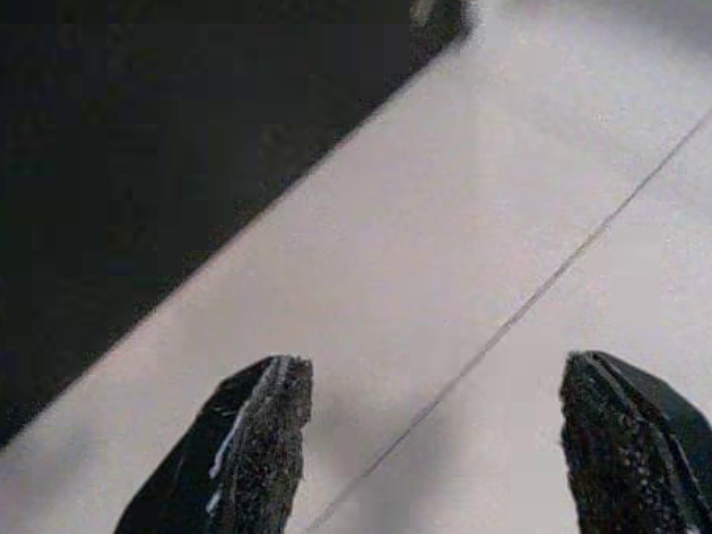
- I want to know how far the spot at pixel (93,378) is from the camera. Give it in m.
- Approximately 0.917 m
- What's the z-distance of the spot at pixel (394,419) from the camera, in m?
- Approximately 0.801 m
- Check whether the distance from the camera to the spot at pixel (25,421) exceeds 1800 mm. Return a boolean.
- False
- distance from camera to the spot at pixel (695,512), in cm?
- Approximately 7.0 cm
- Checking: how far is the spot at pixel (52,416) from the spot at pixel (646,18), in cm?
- Approximately 107.9 cm
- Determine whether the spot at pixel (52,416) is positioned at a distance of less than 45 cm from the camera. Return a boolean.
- False
